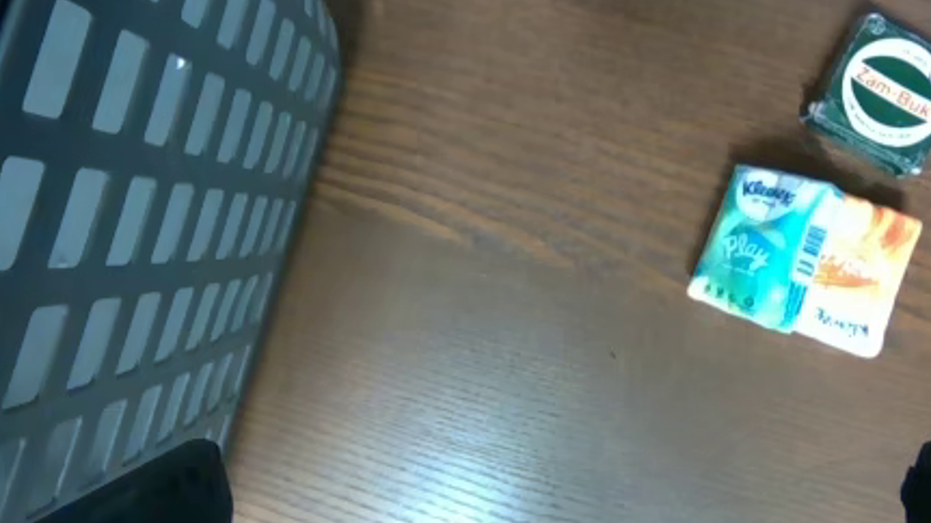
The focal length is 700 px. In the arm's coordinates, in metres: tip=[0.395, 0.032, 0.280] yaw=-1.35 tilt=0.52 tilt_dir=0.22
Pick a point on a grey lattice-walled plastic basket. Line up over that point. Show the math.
Grey lattice-walled plastic basket: at (96, 154)
Where the gripper would land: (559, 331)
Gap right in the image ≈ -0.120 m
Gap up in the image ≈ 0.059 m
Image right, in the arm's axes = (cos(yaw), sin(yaw)) = (cos(-1.35), sin(-1.35)) = (0.219, -0.976)
Image up, in the arm's axes = (-sin(yaw), cos(yaw)) = (0.976, 0.219)
Move = gap right · image right + gap up · image up = -0.120 · (0.219, -0.976) + 0.059 · (0.976, 0.219) = (0.031, 0.130) m
Goal = tip + move = (0.395, 0.032) + (0.031, 0.130) = (0.426, 0.162) m
Distance to move = √(0.031² + 0.130²) = 0.134 m
Lined up before the move (within 0.02 m)? 0.134 ≥ 0.02, so no
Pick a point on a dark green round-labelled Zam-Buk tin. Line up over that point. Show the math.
Dark green round-labelled Zam-Buk tin: at (897, 81)
Where the gripper would land: (559, 331)
Gap right in the image ≈ 0.174 m
Gap up in the image ≈ 0.130 m
Image right, in the arm's axes = (cos(yaw), sin(yaw)) = (cos(-1.35), sin(-1.35)) = (0.219, -0.976)
Image up, in the arm's axes = (-sin(yaw), cos(yaw)) = (0.976, 0.219)
Move = gap right · image right + gap up · image up = 0.174 · (0.219, -0.976) + 0.130 · (0.976, 0.219) = (0.165, -0.141) m
Goal = tip + move = (0.395, 0.032) + (0.165, -0.141) = (0.560, -0.109) m
Distance to move = √(0.165² + (-0.141)²) = 0.217 m
Lined up before the move (within 0.02 m)? 0.217 ≥ 0.02, so no
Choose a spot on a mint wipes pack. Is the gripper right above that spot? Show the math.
Mint wipes pack: at (759, 262)
Where the gripper would land: (559, 331)
Gap right in the image ≈ 0.097 m
Gap up in the image ≈ 0.037 m
Image right, in the arm's axes = (cos(yaw), sin(yaw)) = (cos(-1.35), sin(-1.35)) = (0.219, -0.976)
Image up, in the arm's axes = (-sin(yaw), cos(yaw)) = (0.976, 0.219)
Move = gap right · image right + gap up · image up = 0.097 · (0.219, -0.976) + 0.037 · (0.976, 0.219) = (0.057, -0.087) m
Goal = tip + move = (0.395, 0.032) + (0.057, -0.087) = (0.452, -0.055) m
Distance to move = √(0.057² + (-0.087)²) = 0.104 m
Lined up (within 0.02 m)? 0.104 ≥ 0.02, so no
